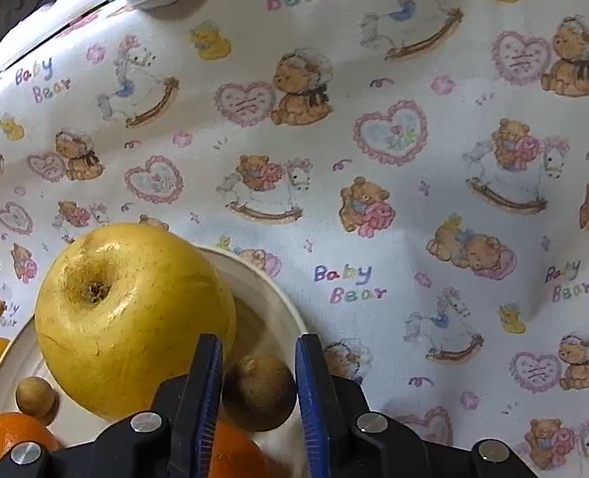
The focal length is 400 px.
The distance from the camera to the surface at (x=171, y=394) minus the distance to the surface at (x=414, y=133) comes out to -9.4 cm.
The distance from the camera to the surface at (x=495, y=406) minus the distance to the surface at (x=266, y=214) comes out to -7.4 cm.
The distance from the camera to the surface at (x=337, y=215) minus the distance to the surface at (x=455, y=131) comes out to 4.5 cm.
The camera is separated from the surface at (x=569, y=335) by 17.4 cm.
